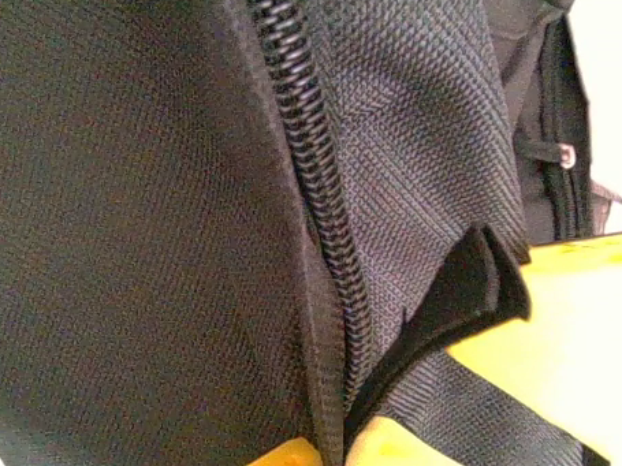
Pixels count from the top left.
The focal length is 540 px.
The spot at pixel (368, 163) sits 9.7 cm from the camera.
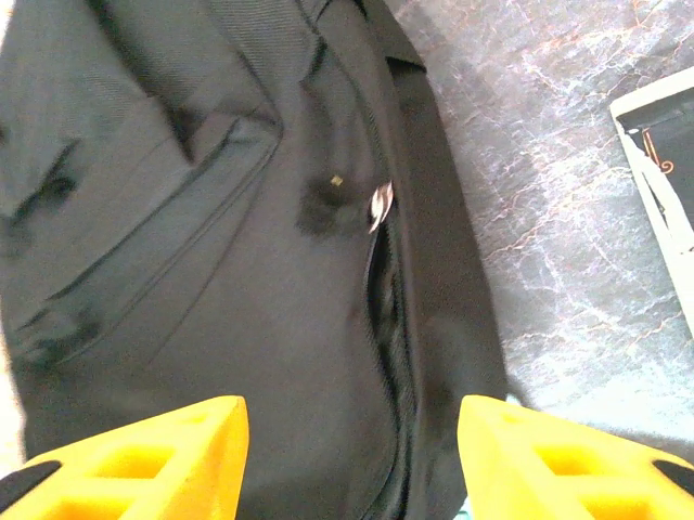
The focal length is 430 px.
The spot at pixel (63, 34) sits 26.2 cm from the camera.
